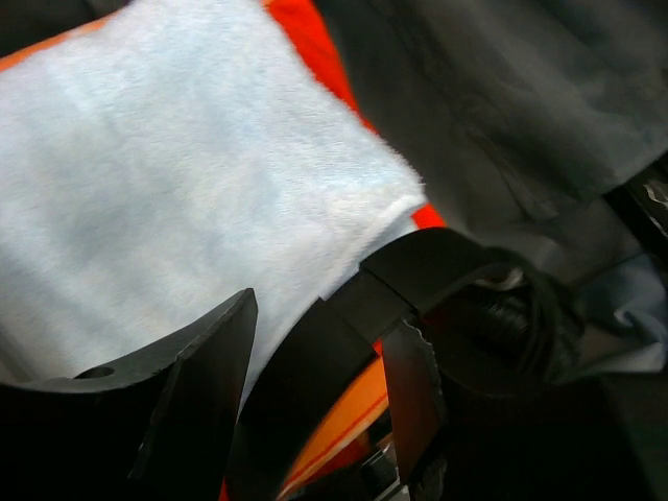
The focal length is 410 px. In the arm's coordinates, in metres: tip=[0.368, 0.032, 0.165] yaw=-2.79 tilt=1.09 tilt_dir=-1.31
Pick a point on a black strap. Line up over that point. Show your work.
Black strap: pixel (314, 346)
Where the gripper would land: (316, 302)
Error right in the image ≈ -0.001 m
Error up in the image ≈ -0.015 m
Image right, in the arm's axes = (cos(yaw), sin(yaw)) = (cos(-2.79), sin(-2.79)) = (-0.939, -0.344)
Image up, in the arm's axes = (-sin(yaw), cos(yaw)) = (0.344, -0.939)
Move = error right × image right + error up × image up = -0.001 × (-0.939, -0.344) + (-0.015) × (0.344, -0.939) = (-0.004, 0.014) m
Target = tip + move = (0.368, 0.032) + (-0.004, 0.014) = (0.364, 0.046) m
Distance to move = √((-0.004)² + 0.014²) = 0.015 m
Already lined up (within 0.02 m)? 0.015 < 0.02, so yes
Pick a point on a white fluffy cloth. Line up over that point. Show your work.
White fluffy cloth: pixel (179, 177)
Where the gripper would land: (316, 302)
Error right in the image ≈ -0.055 m
Error up in the image ≈ 0.050 m
Image right, in the arm's axes = (cos(yaw), sin(yaw)) = (cos(-2.79), sin(-2.79)) = (-0.939, -0.344)
Image up, in the arm's axes = (-sin(yaw), cos(yaw)) = (0.344, -0.939)
Move = error right × image right + error up × image up = -0.055 × (-0.939, -0.344) + 0.050 × (0.344, -0.939) = (0.069, -0.028) m
Target = tip + move = (0.368, 0.032) + (0.069, -0.028) = (0.437, 0.004) m
Distance to move = √(0.069² + (-0.028)²) = 0.074 m
Already lined up (within 0.02 m)? 0.074 ≥ 0.02, so no
